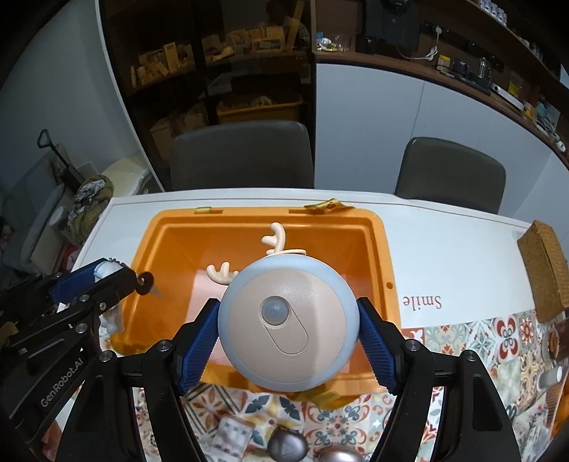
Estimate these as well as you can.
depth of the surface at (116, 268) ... 12.1 cm
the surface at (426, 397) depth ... 4.6 cm
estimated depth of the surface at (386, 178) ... 89.7 cm
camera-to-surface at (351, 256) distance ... 29.2 cm
